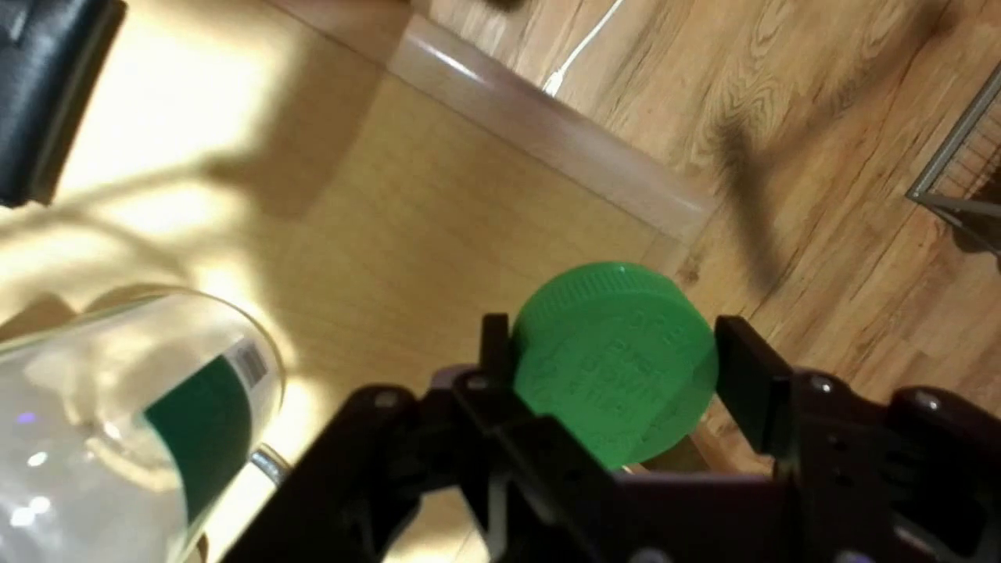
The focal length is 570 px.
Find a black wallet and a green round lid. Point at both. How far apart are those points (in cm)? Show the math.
Black wallet: at (57, 32), depth ≈ 18.8 cm
Green round lid: at (613, 335), depth ≈ 14.8 cm
Difference in the image plane ≈ 19.9 cm
Depth difference = 18.8 - 14.8 = 4.0 cm
Total distance = sqrt(difference in the image plane^2 + depth difference^2) = sqrt(19.9^2 + 4.0^2) = 20.3 cm
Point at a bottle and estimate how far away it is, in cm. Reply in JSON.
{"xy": [141, 389], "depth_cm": 14.9}
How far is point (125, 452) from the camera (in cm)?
13.3
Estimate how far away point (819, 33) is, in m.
1.025
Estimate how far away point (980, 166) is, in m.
1.142
